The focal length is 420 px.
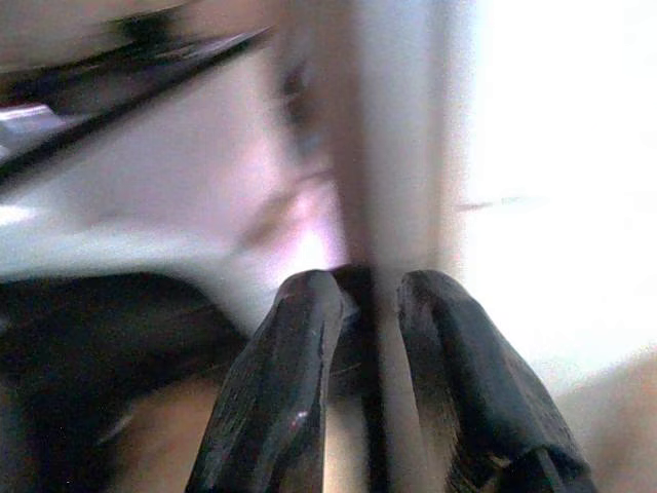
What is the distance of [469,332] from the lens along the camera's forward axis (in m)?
0.069

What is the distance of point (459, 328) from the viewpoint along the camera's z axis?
70 millimetres

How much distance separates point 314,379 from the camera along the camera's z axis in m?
0.063

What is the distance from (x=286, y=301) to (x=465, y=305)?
3.3 cm

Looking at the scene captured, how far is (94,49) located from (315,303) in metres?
0.984

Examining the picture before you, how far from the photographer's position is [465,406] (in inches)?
2.37

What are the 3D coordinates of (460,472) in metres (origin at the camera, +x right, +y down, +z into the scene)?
(0.019, 0.034, 0.063)

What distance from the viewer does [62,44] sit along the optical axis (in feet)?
2.786

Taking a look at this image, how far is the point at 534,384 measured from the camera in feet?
0.210

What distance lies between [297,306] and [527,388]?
1.57 inches

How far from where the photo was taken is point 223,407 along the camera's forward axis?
63 mm

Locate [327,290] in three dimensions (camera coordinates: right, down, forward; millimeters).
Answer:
(-1, 9, 86)

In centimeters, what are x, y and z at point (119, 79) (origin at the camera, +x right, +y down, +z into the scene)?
(-44.5, -34.7, 87.0)

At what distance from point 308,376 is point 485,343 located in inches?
1.14

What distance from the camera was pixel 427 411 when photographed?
0.076 meters

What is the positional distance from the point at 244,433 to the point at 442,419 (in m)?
0.031

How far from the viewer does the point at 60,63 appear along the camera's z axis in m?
0.803

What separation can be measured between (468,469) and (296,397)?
0.027 metres
